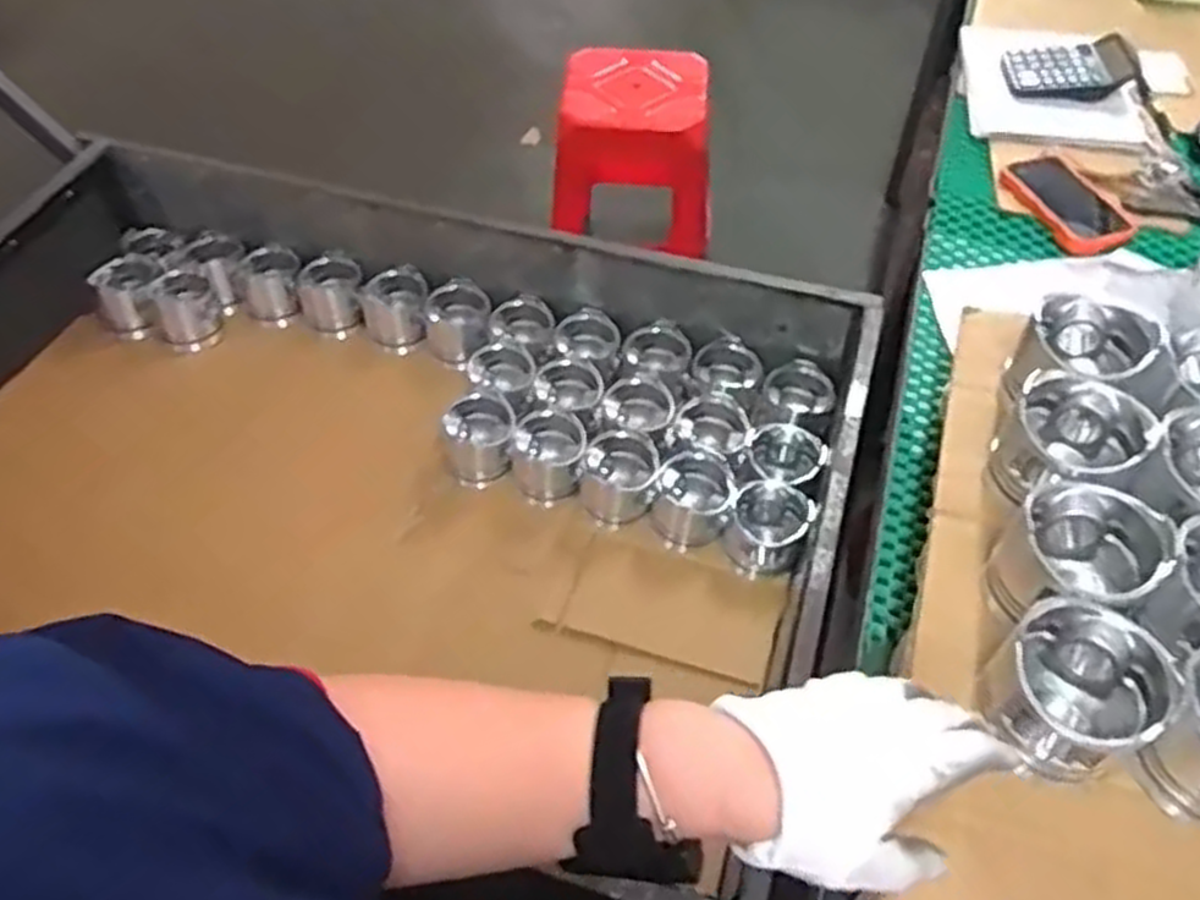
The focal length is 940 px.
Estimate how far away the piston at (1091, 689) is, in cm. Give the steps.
Opposite edges: (1029, 769), (1158, 641)
Physical size ≈ 11.2 cm
Apparent size = sqrt((1158 - 1029)^2 + (769 - 641)^2) = 182 px
Depth = focal length * physical size / apparent size = 940 * 11.2 / 182 = 57.8 cm
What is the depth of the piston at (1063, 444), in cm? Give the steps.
Opposite edges: (995, 435), (1160, 435)
Physical size ≈ 12.2 cm
Apparent size = 1160 - 995 = 165 px
Depth = focal length * physical size / apparent size = 940 * 12.2 / 165 = 69.5 cm
